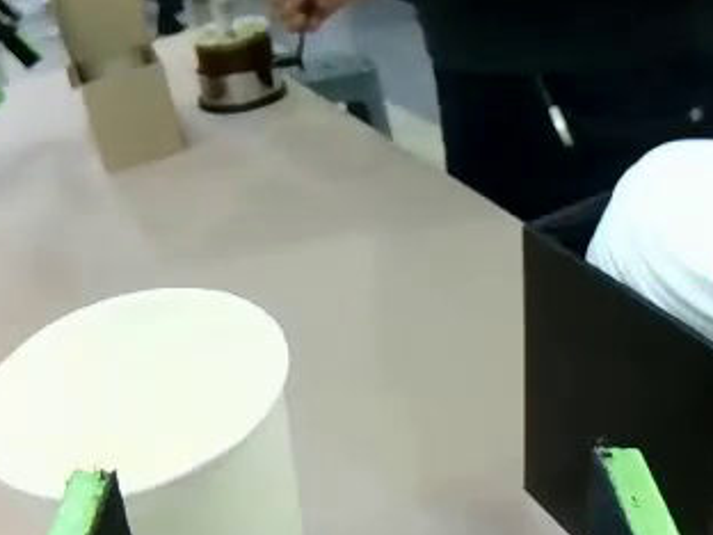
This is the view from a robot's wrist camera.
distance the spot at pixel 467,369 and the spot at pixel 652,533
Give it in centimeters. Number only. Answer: 35.9
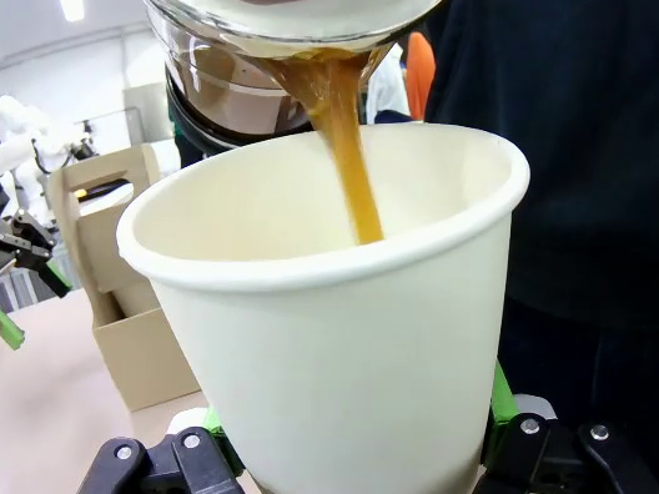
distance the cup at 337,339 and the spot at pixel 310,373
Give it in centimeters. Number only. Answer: 0.8
